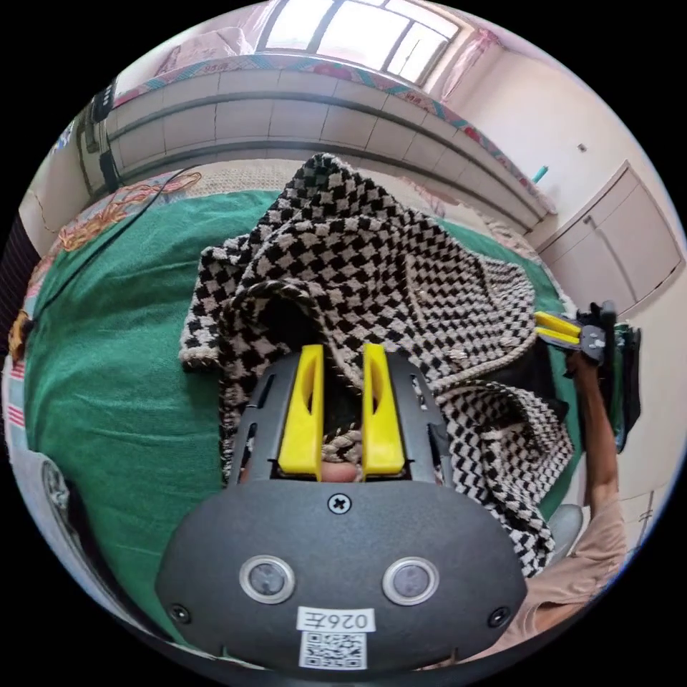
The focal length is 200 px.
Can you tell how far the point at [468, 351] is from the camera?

The point at [468, 351] sits about 24.5 centimetres away.

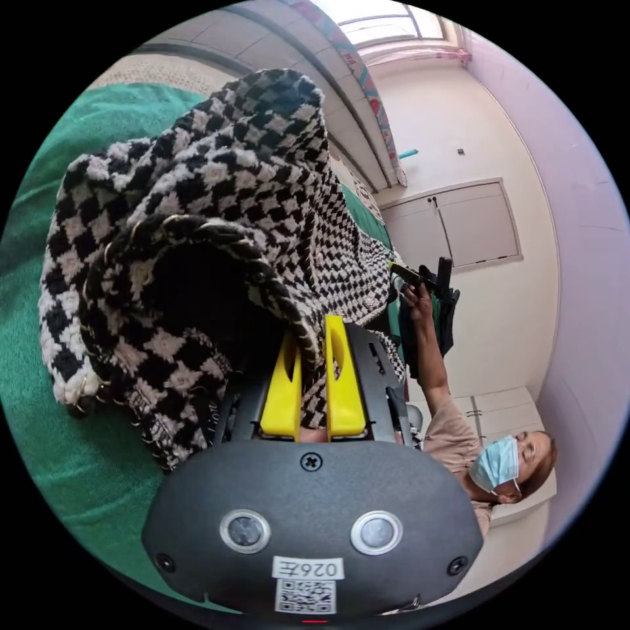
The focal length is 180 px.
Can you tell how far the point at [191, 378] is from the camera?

The point at [191, 378] sits about 8.5 centimetres away.

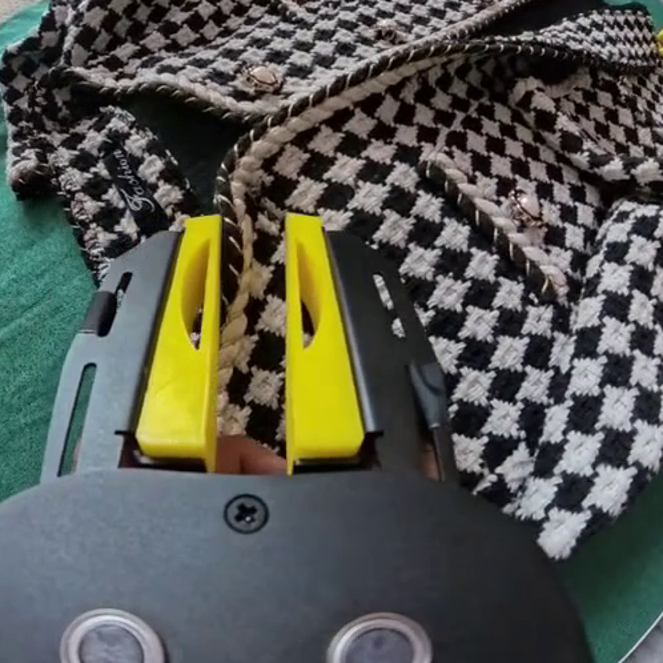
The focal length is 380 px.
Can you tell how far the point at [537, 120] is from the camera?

The point at [537, 120] sits about 20.2 centimetres away.

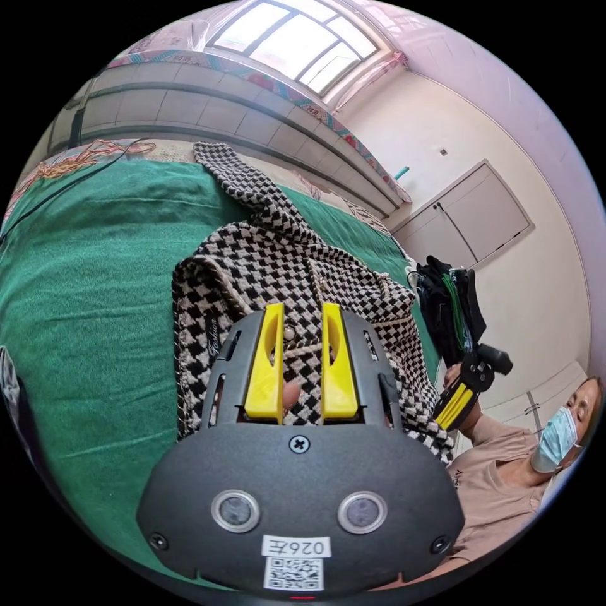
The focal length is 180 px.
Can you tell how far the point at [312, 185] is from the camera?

The point at [312, 185] sits about 64.7 centimetres away.

